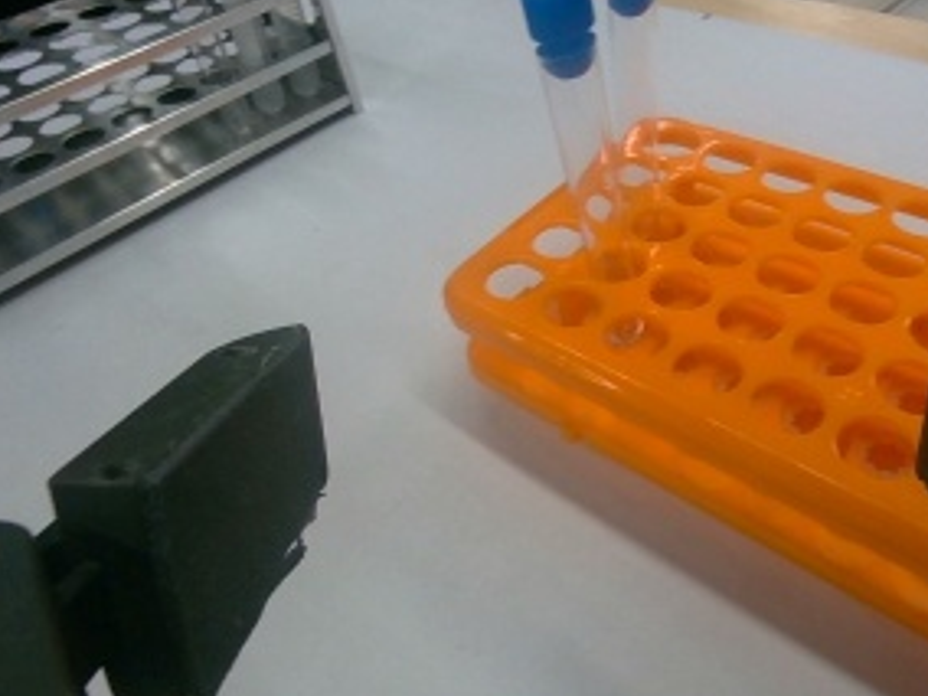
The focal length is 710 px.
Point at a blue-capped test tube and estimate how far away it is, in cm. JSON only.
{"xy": [602, 214], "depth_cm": 19.8}
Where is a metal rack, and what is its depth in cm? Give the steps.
Position in the image: (80, 112)
Edge pixels: (18, 17), (130, 220)
Apparent span = √((130 − 18)² + (220 − 17)²) = 232 px
True span ≈ 11.4 cm
Depth = focal length × true span / apparent span = 710 × 11.4 / 232 = 34.9 cm
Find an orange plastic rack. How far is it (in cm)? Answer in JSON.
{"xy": [733, 367], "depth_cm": 18.6}
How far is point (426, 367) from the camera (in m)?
0.262
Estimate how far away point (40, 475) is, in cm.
24.3
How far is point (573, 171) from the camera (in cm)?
18.8
